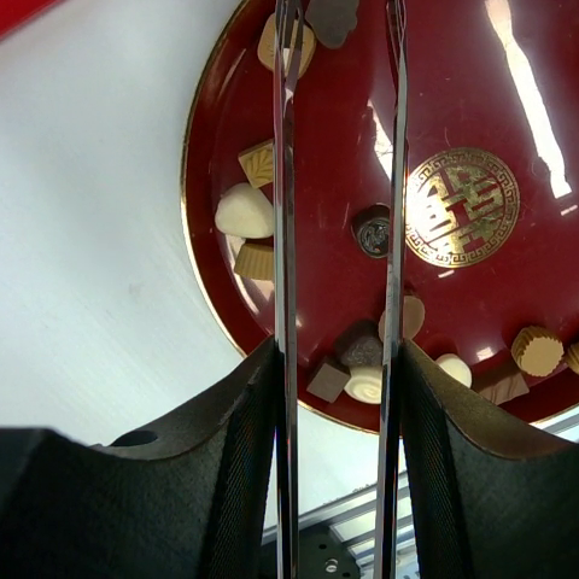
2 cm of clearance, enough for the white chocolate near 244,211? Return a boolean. False
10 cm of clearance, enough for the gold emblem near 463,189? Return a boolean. True
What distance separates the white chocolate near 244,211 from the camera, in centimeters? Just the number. 25.2
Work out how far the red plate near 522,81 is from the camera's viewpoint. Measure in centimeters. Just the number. 24.5
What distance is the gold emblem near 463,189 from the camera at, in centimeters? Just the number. 26.7
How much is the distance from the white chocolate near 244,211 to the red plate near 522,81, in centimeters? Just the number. 16.1
